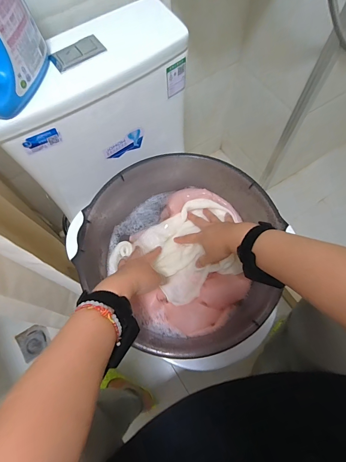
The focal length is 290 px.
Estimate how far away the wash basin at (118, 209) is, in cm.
55.5
